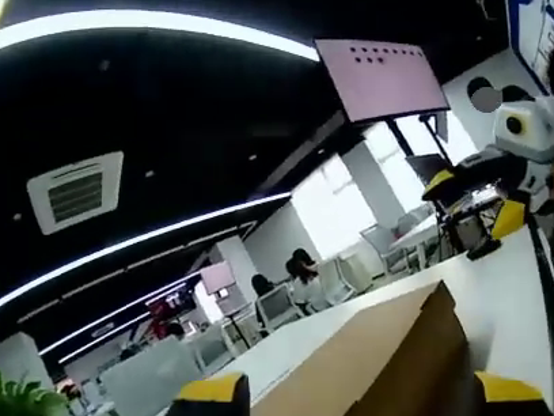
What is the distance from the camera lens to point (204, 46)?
2.064 metres

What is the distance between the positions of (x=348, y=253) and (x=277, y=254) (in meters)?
1.572

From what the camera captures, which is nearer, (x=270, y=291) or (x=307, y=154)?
(x=270, y=291)

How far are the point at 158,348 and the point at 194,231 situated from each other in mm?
4671

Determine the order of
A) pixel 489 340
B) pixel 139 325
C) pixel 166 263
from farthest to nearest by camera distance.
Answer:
1. pixel 166 263
2. pixel 139 325
3. pixel 489 340

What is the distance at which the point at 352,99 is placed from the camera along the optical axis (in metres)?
0.872

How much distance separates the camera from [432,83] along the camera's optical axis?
1.065 metres

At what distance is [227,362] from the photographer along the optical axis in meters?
2.594

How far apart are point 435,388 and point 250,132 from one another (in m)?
3.735

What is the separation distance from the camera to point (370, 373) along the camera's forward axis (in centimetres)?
19.1

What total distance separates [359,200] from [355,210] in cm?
21.3

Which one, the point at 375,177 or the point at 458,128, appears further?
the point at 375,177

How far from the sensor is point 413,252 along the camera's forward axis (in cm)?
244.7

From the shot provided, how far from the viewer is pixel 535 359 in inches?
6.24

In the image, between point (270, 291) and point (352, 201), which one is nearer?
point (270, 291)

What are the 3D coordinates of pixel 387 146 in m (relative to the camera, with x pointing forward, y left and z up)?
(4.908, -1.965, 1.187)

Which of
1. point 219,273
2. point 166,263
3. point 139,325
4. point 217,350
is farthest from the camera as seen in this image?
point 166,263

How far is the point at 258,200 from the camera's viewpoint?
5.649 meters

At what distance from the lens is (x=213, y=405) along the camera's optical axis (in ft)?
0.259

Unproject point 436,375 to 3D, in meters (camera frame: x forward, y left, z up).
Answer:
(0.214, -0.151, -0.166)

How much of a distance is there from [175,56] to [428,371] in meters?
2.478

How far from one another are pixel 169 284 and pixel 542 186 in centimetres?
645.5

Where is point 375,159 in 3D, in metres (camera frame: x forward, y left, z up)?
(5.112, -1.801, 0.942)
